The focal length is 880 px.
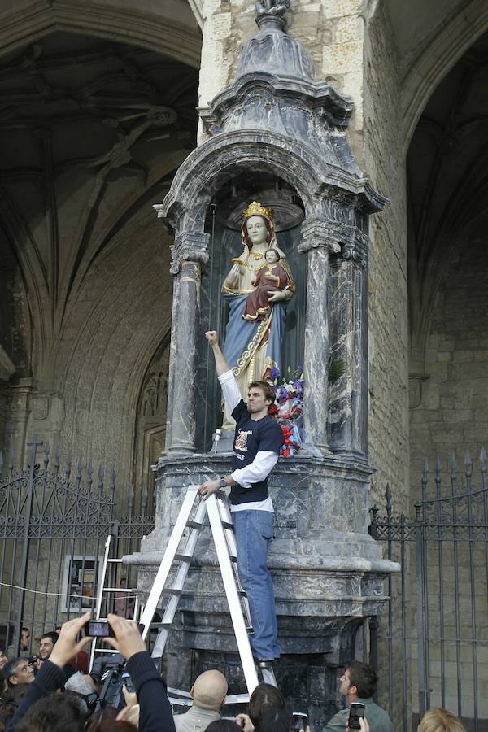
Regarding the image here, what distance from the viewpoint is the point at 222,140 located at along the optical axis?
22.0ft

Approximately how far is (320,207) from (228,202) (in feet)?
3.10

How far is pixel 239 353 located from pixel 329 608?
204 centimetres

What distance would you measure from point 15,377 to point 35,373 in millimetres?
328

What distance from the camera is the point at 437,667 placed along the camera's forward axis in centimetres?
1254

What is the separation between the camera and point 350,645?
20.4 feet

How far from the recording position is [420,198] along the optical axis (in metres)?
14.4

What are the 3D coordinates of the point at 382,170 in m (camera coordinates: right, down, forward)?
(1.30, -1.83, 8.26)

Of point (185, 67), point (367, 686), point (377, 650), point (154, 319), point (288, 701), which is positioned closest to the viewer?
point (367, 686)

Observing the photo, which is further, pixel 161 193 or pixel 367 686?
pixel 161 193

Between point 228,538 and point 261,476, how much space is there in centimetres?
44

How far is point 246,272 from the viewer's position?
6.96 m

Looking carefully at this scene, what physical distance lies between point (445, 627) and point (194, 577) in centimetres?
746

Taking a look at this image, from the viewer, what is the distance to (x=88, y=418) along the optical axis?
48.8 ft

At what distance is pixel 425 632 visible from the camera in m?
6.72

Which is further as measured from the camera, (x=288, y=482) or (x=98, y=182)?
(x=98, y=182)

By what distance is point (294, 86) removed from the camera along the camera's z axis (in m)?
6.91

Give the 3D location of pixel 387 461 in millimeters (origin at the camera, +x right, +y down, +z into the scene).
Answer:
(1289, 858, 7930)

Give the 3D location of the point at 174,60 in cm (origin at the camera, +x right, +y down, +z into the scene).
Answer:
(-99, -436, 1260)

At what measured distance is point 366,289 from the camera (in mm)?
6969

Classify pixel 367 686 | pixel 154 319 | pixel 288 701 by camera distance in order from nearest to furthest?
pixel 367 686 < pixel 288 701 < pixel 154 319

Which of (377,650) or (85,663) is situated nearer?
(377,650)

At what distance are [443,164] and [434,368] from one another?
326 centimetres
